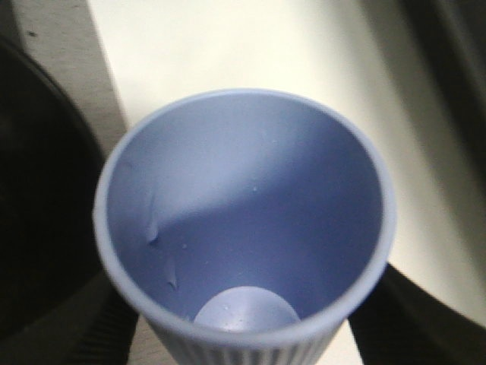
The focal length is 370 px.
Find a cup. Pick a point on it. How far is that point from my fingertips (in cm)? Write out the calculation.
Where the fingertips would meet: at (248, 275), depth ≈ 11.7 cm
Cup: at (247, 227), depth ≈ 17.8 cm
Forward = object depth - fingertip depth = 17.8 - 11.7 = 6.1 cm
Right of the fingertips ≈ 0.0 cm
Down from the fingertips ≈ -0.6 cm
Straight-line distance = √(forward² + right² + down²) = √(6.1² + 0.0² + (-0.6)²) = 6.1 cm
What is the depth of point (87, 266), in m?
0.190
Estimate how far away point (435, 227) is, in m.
0.309
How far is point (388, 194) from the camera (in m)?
0.109
